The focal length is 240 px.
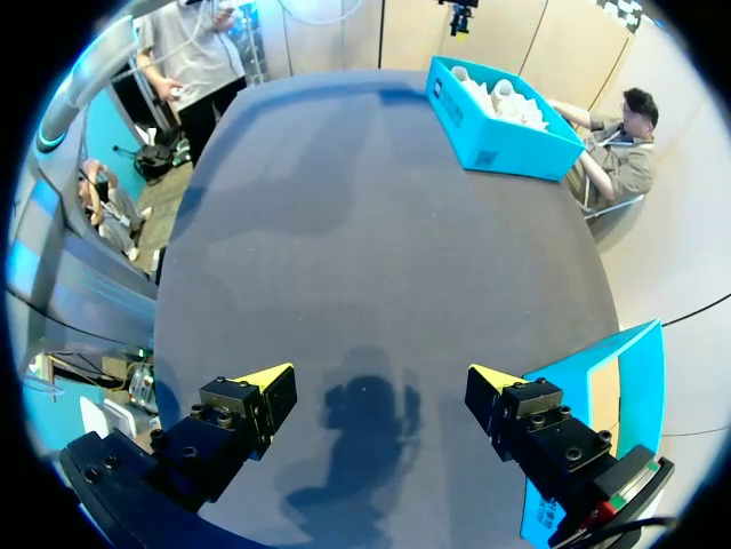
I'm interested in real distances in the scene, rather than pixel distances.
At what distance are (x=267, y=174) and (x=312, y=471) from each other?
53.5cm

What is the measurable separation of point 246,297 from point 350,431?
251mm

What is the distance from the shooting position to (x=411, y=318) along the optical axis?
13.33 inches

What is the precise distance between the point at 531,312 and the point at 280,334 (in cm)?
40.2

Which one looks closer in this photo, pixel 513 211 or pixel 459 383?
pixel 459 383

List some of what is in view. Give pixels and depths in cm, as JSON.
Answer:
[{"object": "shoebox", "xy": [504, 109], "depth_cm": 45.8}]

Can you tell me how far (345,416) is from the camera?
287 mm

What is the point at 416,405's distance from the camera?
0.30 metres

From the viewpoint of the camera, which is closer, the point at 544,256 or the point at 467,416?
the point at 467,416

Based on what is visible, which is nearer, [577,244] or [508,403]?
[508,403]

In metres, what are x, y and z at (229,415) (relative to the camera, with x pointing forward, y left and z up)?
(0.062, 0.053, -0.047)

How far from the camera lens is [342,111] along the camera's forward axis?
505mm

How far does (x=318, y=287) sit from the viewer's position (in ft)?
1.14

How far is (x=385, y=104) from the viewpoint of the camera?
1.723ft

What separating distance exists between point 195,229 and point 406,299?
42.9cm

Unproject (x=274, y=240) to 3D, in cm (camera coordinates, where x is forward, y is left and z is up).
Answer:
(36.9, 17.7, 6.7)

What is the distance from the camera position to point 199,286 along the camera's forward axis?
1.095ft

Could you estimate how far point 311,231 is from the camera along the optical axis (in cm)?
37.8
